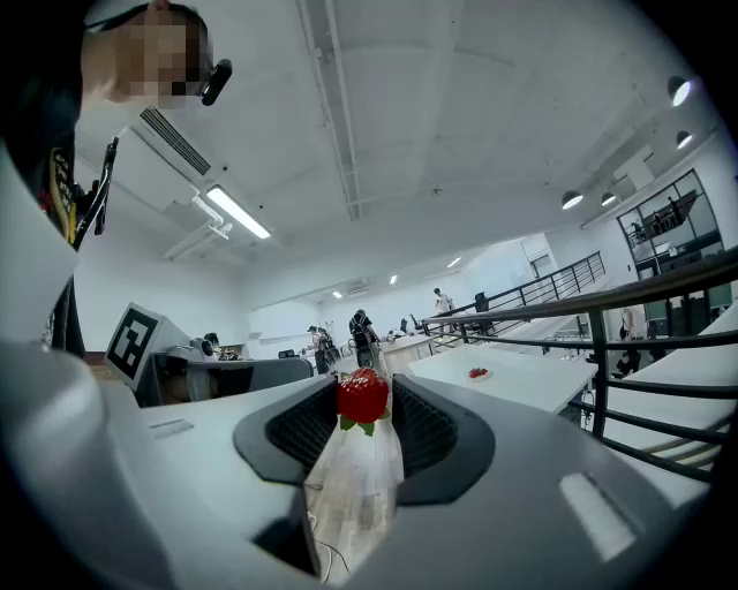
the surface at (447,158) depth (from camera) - 2.61 meters.
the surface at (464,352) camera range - 1.32 meters.
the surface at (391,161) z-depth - 2.52 meters.
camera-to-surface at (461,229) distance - 3.70 meters.
